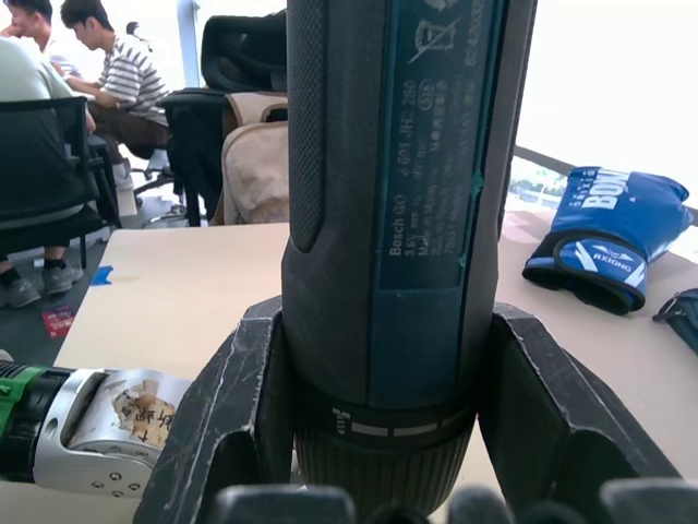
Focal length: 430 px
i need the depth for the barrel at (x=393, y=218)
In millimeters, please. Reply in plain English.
The z-distance from the camera to the barrel at (x=393, y=218) is 59 mm.

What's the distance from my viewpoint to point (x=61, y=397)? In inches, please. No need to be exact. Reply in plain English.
Measured from the camera, point (x=61, y=397) is 8 in away.

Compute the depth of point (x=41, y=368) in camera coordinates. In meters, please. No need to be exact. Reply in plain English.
From the viewpoint of this photo, point (x=41, y=368) is 0.22 m away.

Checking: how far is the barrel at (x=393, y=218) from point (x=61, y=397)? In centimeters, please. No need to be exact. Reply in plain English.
A string stretched from the barrel at (x=393, y=218) to point (x=61, y=397) would measure 22 cm.

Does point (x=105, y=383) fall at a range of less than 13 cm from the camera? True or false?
False

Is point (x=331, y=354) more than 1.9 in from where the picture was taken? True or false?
True

